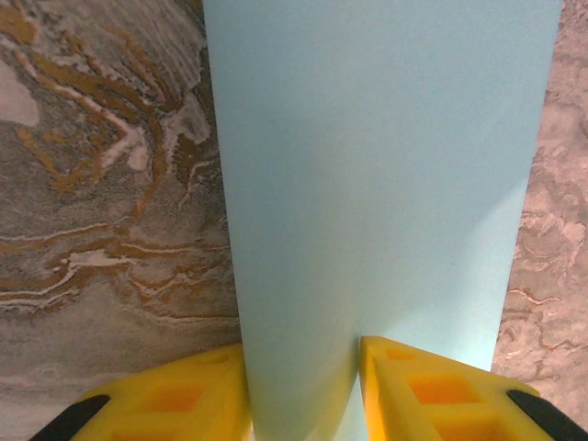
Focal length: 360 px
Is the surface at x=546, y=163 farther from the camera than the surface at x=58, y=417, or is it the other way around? the surface at x=546, y=163
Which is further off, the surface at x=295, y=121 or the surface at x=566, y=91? the surface at x=566, y=91
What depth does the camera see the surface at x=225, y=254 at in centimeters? 8 cm
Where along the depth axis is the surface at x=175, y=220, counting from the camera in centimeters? 7 cm
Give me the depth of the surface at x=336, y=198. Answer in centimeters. 8 cm
